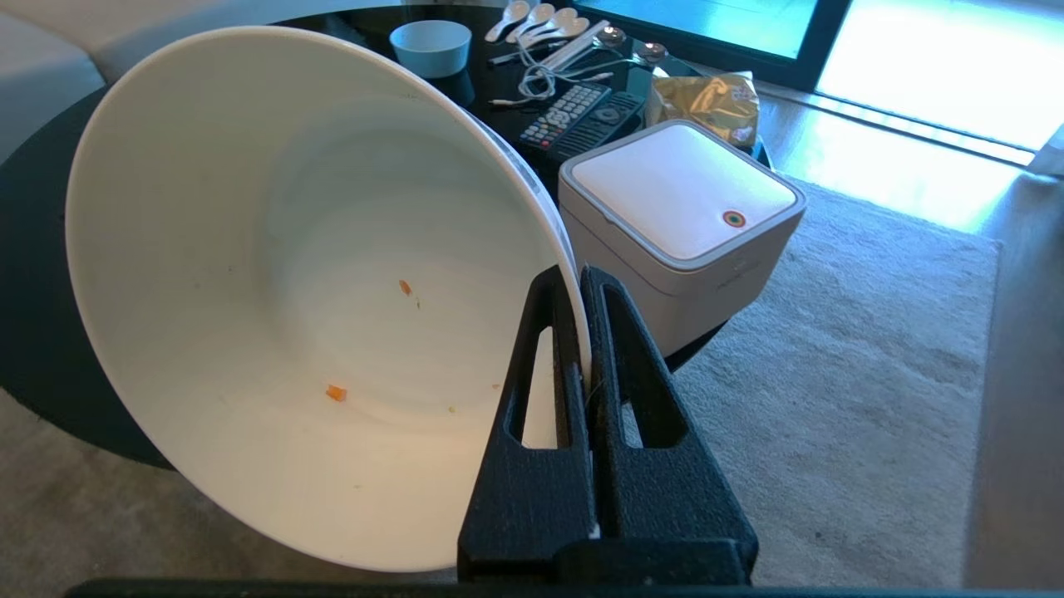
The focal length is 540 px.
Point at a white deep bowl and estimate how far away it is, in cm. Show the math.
Pixel: (430, 42)
Edges: (393, 49), (469, 49)
Size in the image = 469 - 393 = 76 px
Physical size ≈ 11.0 cm
Depth = focal length · physical size / size in the image = 540 · 11.0 / 76 = 78.2 cm
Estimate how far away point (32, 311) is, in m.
0.470
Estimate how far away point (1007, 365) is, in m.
1.015
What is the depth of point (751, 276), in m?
0.422
